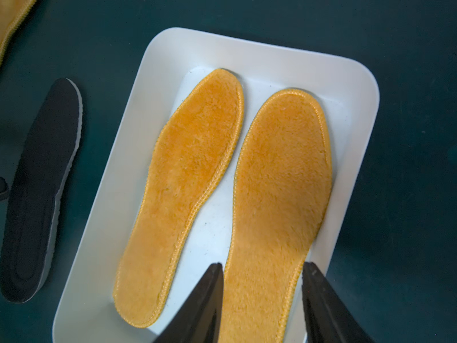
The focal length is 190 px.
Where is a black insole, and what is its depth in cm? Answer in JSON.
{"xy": [50, 147], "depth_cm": 24.0}
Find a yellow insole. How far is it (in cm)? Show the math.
Position in the image: (201, 131)
Edge pixels: (119, 313), (229, 72)
Size in the image = sqrt((229 - 119)^2 + (313 - 72)^2) = 265 px
True size: about 24.6 cm
Distance from the camera = focal length * true size / size in the image = 190 * 24.6 / 265 = 17.6 cm
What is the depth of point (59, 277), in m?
0.22
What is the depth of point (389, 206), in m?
0.15
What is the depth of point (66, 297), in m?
0.17
